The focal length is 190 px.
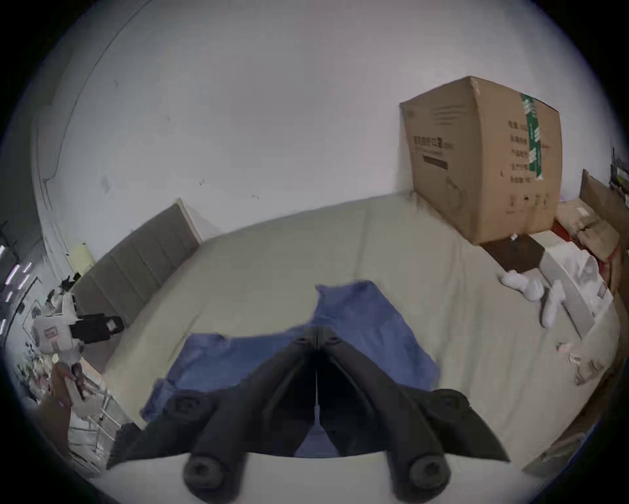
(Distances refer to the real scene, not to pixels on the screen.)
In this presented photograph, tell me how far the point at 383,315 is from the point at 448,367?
17.5 centimetres

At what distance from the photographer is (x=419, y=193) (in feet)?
2.842

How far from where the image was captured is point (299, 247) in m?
0.721

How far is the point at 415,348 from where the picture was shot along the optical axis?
28.0cm

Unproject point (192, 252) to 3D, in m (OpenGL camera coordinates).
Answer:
(-0.854, 0.000, -1.124)

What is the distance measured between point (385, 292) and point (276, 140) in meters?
0.905

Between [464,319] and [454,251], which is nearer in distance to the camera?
[464,319]

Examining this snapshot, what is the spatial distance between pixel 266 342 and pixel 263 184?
0.892 metres

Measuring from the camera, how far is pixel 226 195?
106.7 centimetres

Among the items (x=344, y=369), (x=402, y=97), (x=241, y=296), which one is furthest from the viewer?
(x=402, y=97)

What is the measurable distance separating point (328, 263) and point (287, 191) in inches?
24.68

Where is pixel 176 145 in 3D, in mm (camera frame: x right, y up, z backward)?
(-914, 704, -873)

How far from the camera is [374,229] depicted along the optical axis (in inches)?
26.76

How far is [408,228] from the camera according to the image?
2.024 feet

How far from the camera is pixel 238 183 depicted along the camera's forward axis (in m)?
1.017

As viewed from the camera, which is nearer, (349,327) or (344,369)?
(344,369)

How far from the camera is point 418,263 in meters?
0.462

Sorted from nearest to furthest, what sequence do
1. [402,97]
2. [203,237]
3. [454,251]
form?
1. [454,251]
2. [402,97]
3. [203,237]

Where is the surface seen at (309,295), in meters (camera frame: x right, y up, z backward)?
(-0.013, -0.114, -0.481)

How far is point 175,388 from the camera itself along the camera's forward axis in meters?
0.284

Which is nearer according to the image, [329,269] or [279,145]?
[329,269]

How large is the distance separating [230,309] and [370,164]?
0.935 metres

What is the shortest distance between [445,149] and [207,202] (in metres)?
1.336
